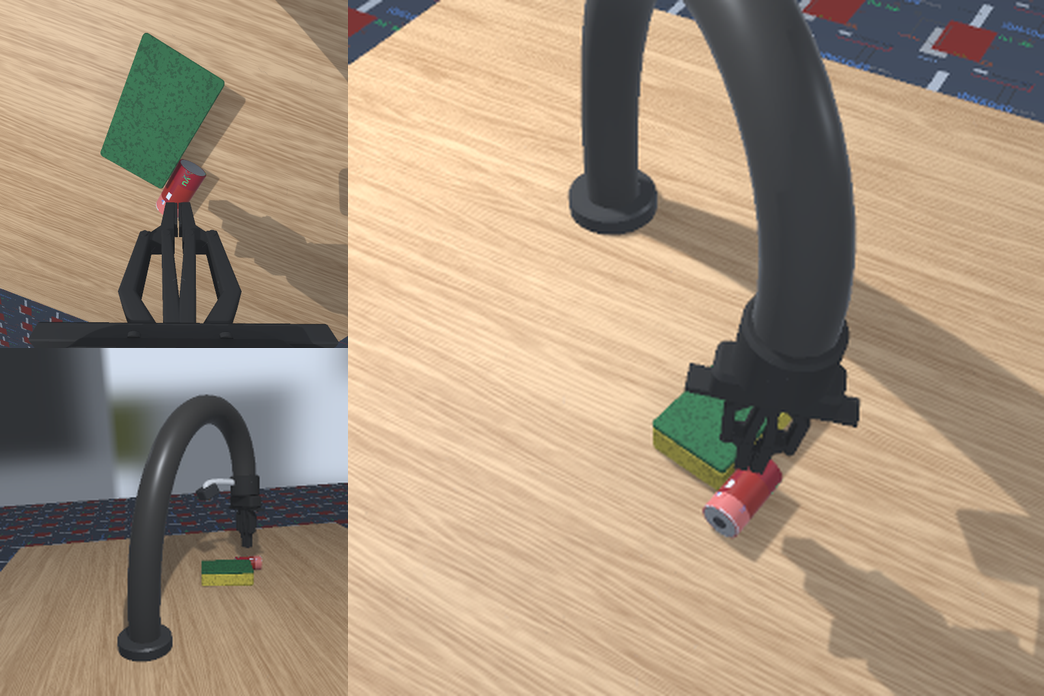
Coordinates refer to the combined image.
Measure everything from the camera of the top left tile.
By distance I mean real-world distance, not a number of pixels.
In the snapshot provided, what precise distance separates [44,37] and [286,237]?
351 mm

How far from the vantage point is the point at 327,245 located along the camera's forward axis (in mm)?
207

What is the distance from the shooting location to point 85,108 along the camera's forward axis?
0.187 m

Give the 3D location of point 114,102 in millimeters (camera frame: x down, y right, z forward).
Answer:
(-77, -64, 180)

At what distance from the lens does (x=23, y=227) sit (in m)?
0.279

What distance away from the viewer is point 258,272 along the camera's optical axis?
0.787ft

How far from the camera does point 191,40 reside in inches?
5.90

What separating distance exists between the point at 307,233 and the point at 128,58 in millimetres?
283

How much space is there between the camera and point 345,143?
163 millimetres

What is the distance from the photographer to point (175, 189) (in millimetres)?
174

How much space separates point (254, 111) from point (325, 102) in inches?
2.39

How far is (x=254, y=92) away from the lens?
158 mm

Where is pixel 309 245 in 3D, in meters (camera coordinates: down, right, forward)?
(0.090, 0.171, 0.211)

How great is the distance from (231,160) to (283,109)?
2.64 inches
